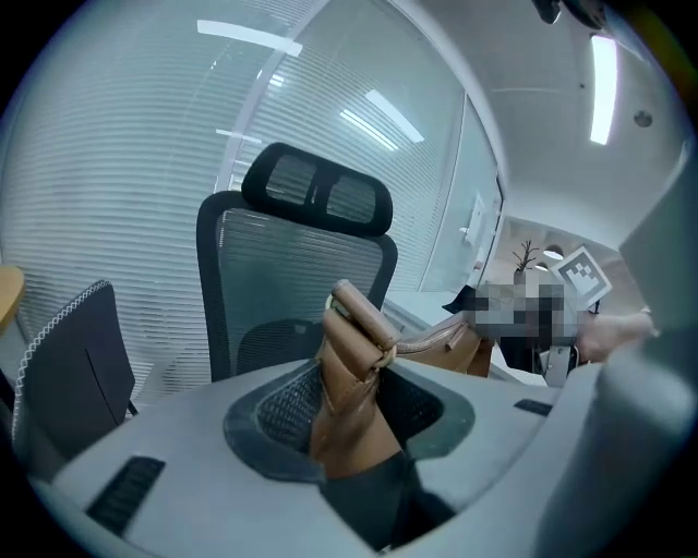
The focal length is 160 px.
The point at x=374, y=247 lies at roughly 48.8 cm from the camera.
The point at x=446, y=284 lies at roughly 137.0 cm from the camera.
The point at x=406, y=314 lies at roughly 66.0 cm from the camera.
The point at x=373, y=162 lies at roughly 56.8 cm from the camera.
The point at x=361, y=140 lies at roughly 50.2 cm from the camera.
